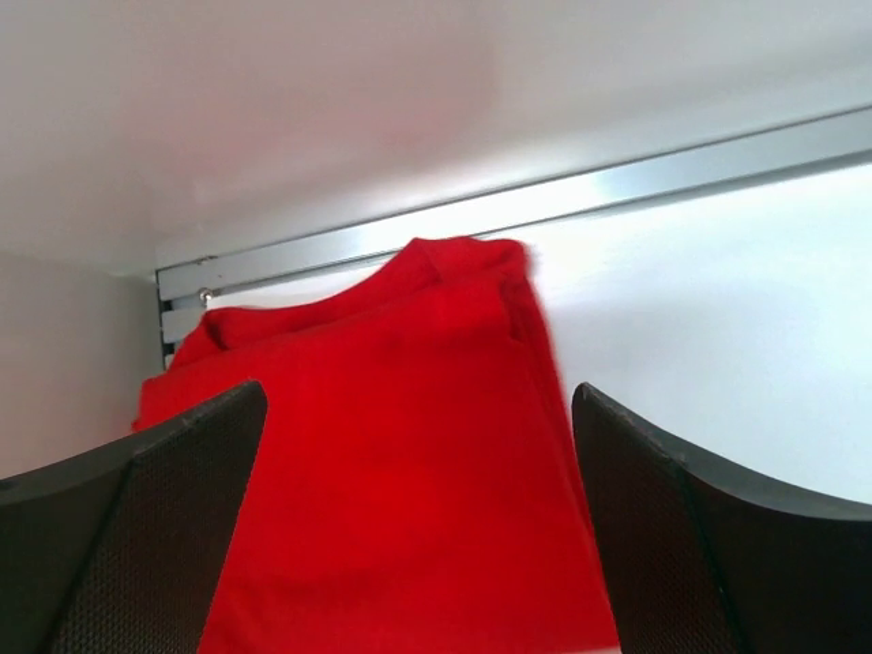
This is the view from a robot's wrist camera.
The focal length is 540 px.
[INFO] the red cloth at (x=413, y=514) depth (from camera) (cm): 25.9
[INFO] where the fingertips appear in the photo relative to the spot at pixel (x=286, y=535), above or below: above
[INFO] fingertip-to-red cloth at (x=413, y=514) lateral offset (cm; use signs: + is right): -0.5
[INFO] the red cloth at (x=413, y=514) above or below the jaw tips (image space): below
